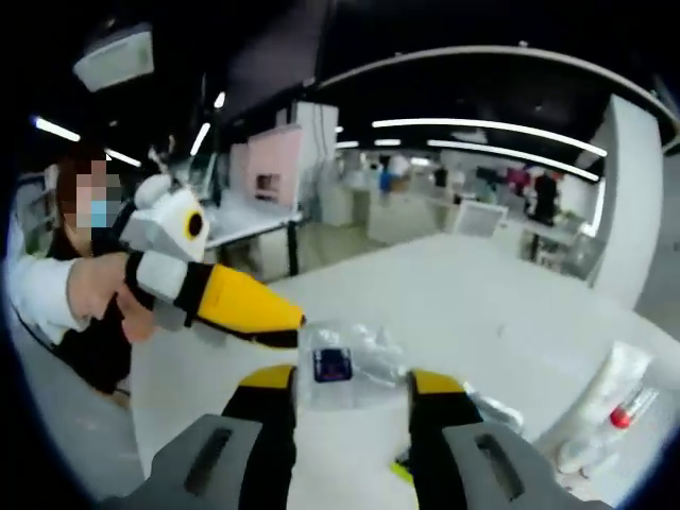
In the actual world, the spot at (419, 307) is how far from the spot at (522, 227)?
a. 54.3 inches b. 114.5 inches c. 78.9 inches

c

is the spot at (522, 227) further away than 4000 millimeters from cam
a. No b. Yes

a

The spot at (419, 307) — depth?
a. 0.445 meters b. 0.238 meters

a

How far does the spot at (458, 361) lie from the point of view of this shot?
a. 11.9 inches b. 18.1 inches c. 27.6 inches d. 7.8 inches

a

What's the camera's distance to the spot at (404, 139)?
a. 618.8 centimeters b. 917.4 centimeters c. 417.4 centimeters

c

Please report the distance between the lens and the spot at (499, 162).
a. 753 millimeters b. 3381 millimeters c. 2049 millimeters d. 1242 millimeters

b

